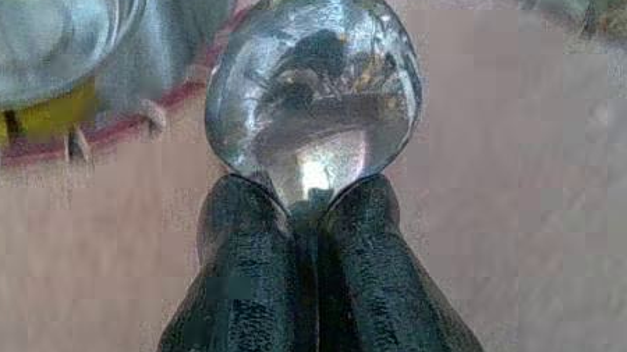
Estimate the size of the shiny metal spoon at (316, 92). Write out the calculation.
Real span ≈ 4.2 cm
Opposite edges: (252, 178), (384, 2)
Span in the image = √((384 - 252)² + (178 - 2)²) = 220 px
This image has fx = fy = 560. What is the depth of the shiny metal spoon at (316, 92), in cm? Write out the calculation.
Distance = focal length × real span / span in the image = 560 × 4.2 / 220 = 10.7 cm
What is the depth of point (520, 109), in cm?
16.7
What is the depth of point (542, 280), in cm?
13.6
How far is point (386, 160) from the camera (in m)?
0.100
